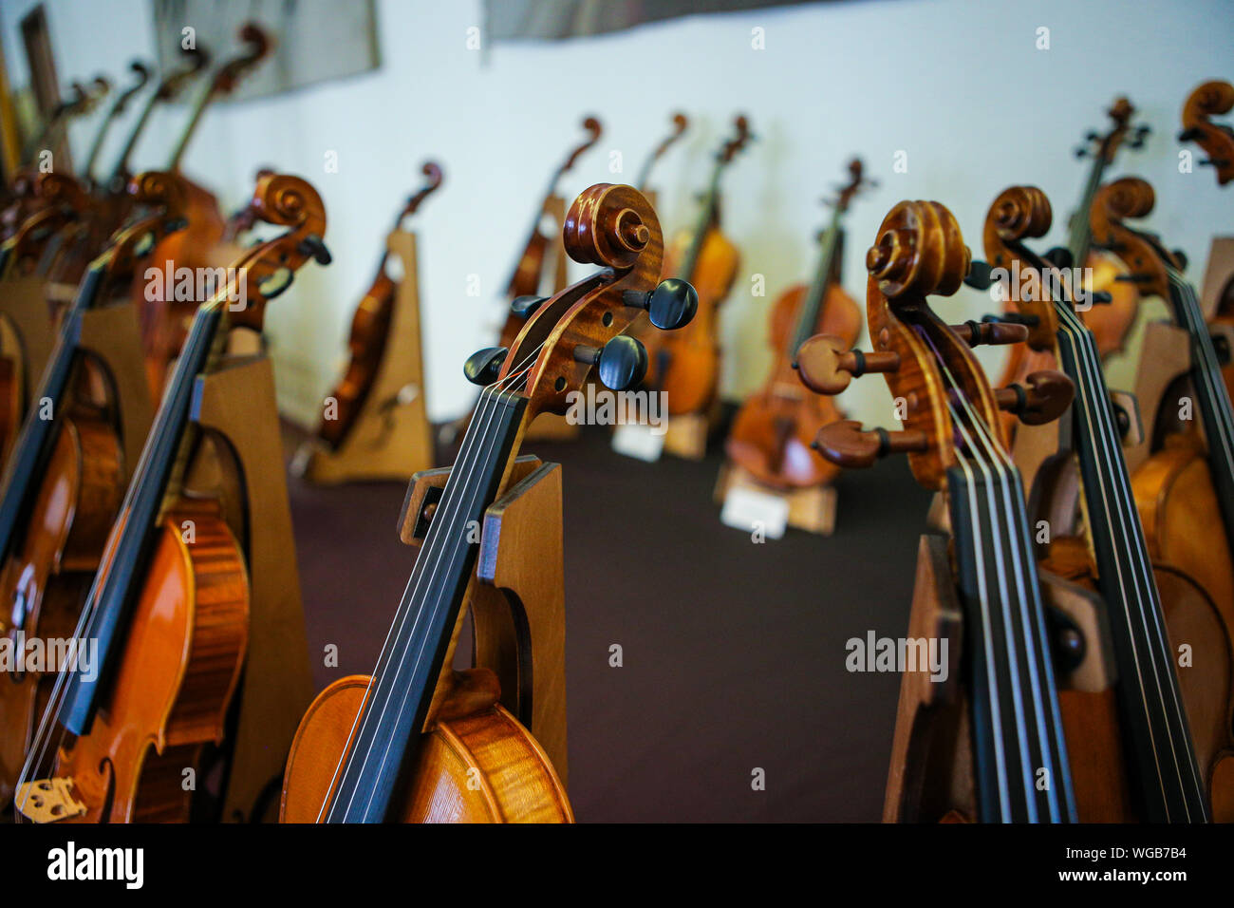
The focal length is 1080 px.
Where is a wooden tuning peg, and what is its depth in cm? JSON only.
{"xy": [864, 443], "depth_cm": 40.8}
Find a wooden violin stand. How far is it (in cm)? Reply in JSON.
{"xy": [268, 572], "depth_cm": 63.3}
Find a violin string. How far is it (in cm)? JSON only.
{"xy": [91, 598], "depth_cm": 62.0}
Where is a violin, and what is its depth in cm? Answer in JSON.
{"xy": [161, 590], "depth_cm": 59.6}
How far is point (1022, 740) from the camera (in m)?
0.381
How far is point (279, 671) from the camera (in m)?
0.646
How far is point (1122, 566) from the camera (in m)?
0.506
